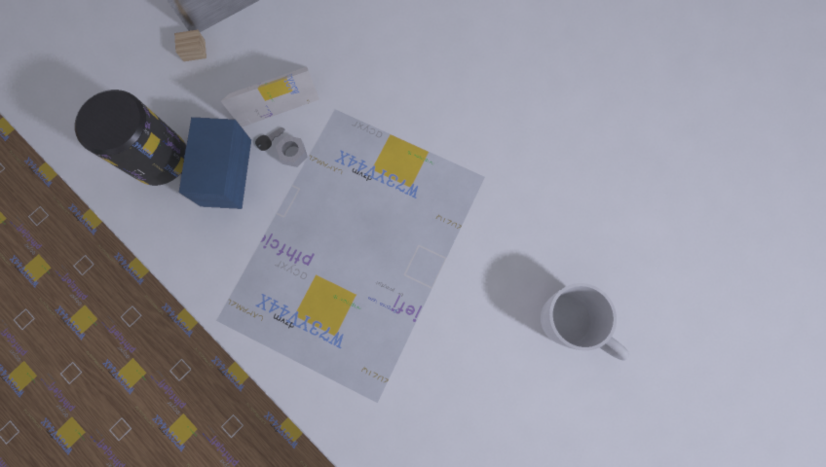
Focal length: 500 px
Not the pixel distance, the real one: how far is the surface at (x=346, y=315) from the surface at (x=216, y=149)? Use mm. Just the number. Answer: 240
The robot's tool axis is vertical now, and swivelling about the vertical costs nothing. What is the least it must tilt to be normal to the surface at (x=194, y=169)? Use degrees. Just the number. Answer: 0
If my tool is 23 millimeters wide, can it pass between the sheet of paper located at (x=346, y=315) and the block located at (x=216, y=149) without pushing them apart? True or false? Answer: true
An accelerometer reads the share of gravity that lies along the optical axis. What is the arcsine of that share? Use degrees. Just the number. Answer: 77
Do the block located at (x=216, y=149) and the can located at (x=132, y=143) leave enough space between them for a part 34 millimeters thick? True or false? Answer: false
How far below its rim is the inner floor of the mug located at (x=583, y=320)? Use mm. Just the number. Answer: 58
